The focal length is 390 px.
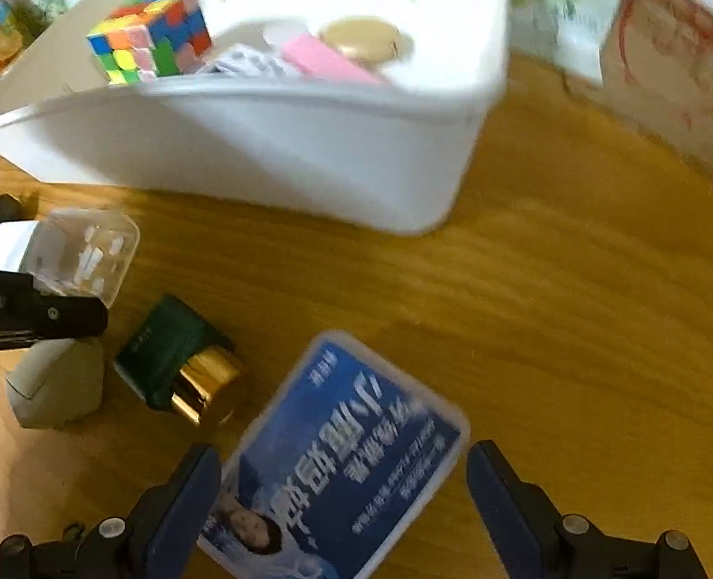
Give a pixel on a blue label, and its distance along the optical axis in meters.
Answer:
[340,478], 0.108 meters

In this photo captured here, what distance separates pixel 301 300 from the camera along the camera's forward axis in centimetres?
16.7

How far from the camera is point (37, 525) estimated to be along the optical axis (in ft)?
0.428

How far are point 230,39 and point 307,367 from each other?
0.278 meters

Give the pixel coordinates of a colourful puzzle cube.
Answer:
(152, 37)

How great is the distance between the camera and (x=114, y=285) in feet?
0.580

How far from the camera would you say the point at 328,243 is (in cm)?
17.6

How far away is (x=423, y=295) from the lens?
164 mm

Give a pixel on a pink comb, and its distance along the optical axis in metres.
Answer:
(327, 59), 0.196 metres

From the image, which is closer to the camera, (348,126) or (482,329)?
(348,126)

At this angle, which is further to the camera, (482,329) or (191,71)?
(191,71)

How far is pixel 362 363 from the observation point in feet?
0.398

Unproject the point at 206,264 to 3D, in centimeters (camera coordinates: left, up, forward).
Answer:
(7.2, 1.3, 17.7)

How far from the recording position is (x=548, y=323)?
0.155m

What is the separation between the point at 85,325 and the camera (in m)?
0.138

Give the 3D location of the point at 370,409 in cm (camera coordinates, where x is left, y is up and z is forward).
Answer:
(-0.5, -3.7, 11.6)

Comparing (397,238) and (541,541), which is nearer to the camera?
(541,541)

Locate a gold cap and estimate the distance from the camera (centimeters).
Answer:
[211,379], 12.4 centimeters

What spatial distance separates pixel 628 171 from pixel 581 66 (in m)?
0.102

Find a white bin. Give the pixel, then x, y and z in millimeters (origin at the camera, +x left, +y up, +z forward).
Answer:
[246,153], at (42, 54, 140)

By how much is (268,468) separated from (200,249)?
115 mm

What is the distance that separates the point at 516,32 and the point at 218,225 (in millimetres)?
262
